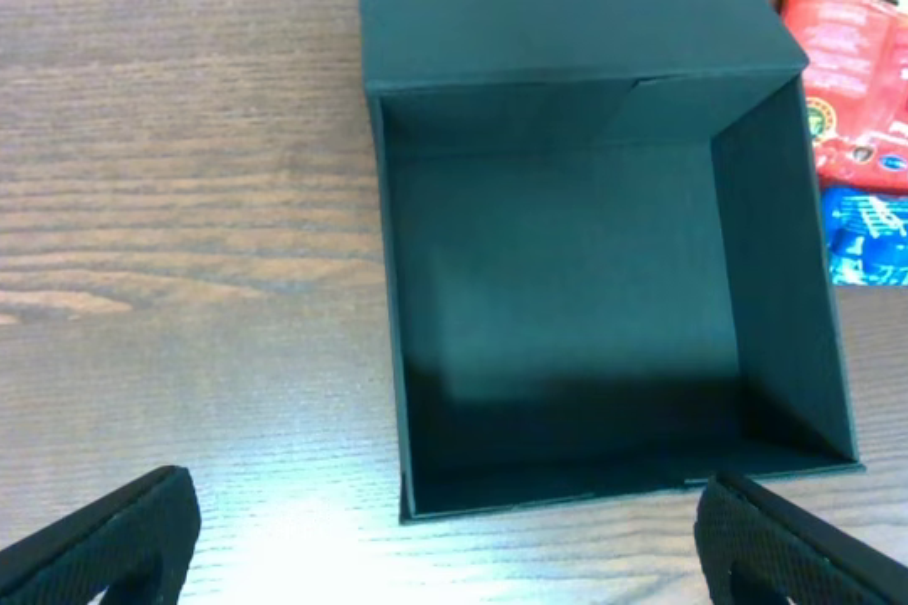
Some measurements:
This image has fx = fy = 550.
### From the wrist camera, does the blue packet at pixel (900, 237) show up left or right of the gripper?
Right.

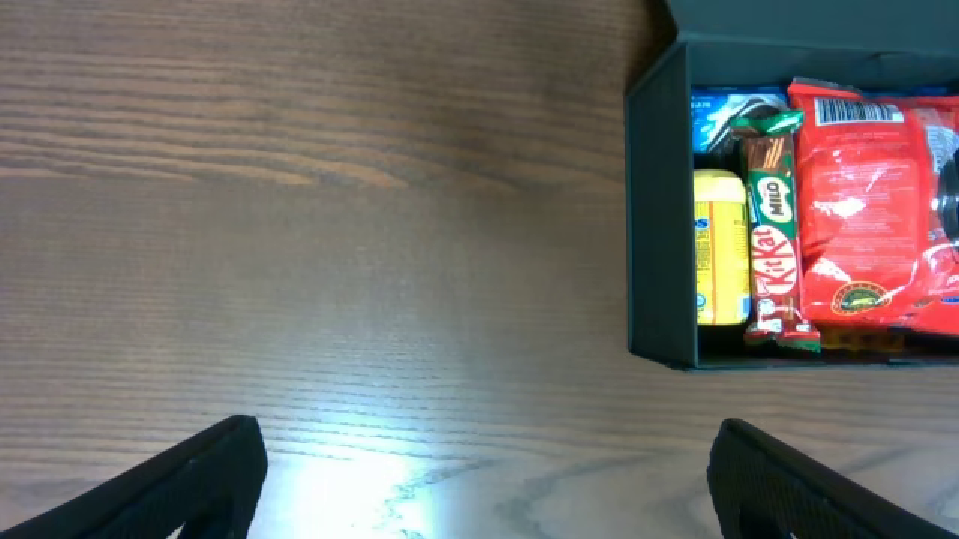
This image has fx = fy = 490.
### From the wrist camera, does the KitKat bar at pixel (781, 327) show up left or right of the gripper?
Right.

